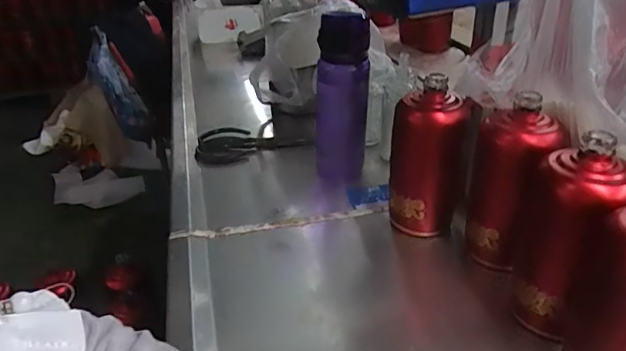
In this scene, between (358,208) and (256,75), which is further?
(256,75)

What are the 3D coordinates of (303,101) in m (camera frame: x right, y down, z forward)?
(-0.017, -0.130, 0.857)

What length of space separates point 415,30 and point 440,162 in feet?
2.448

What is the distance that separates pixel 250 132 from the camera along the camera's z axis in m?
0.835

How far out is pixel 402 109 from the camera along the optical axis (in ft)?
1.816

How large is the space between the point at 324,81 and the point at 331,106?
0.042 meters

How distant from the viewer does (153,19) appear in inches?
67.94

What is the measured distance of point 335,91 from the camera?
67.3 centimetres

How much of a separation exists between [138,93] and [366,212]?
36.14 inches

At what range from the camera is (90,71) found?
4.487ft

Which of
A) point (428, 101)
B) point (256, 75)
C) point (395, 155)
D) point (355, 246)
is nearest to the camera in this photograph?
point (428, 101)

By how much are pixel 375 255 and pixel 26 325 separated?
45.9cm

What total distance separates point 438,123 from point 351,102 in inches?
6.85

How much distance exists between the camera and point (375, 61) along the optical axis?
81.2cm

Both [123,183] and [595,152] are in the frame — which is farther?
[123,183]

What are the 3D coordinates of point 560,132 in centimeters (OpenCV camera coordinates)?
(24.0, -4.1, 47.4)

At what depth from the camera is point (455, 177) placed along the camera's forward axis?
1.866 feet

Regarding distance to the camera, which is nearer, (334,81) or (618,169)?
(618,169)

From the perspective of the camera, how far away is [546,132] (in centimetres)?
47.5

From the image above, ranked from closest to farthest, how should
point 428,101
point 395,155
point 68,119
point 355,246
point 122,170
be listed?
point 428,101
point 395,155
point 355,246
point 68,119
point 122,170

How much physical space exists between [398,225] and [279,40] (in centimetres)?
37.0

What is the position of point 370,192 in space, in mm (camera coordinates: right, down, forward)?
(80, 23, 685)

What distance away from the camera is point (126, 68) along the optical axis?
4.253 ft
